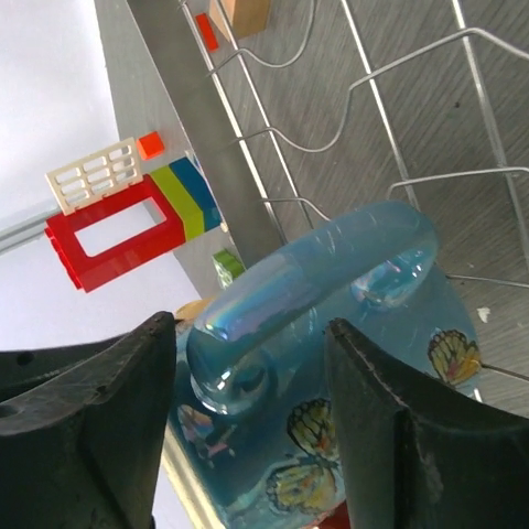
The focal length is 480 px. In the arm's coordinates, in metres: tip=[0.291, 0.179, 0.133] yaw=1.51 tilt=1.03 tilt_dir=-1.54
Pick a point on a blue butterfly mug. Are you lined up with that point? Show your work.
Blue butterfly mug: pixel (356, 272)
Going straight down, the gripper lands at: (515, 183)
Error right in the image ≈ 0.011 m, ignoring height (the point only appears left of the landing spot because of the viewpoint)
Error up in the image ≈ 0.022 m, ignoring height (the point only appears below the landing spot because of the viewpoint)
Image right, in the arm's axes = (cos(yaw), sin(yaw)) = (cos(1.51), sin(1.51)) = (0.061, 0.998)
Image up, in the arm's axes = (-sin(yaw), cos(yaw)) = (-0.998, 0.061)
Move = error right * image right + error up * image up = 0.011 * (0.061, 0.998) + 0.022 * (-0.998, 0.061) = (-0.021, 0.012) m
Goal = tip + move = (0.291, 0.179) + (-0.021, 0.012) = (0.270, 0.191) m
Length of the move = sqrt((-0.021)^2 + 0.012^2) = 0.024 m
Lined up (within 0.02 m)? 0.024 >= 0.02, so no
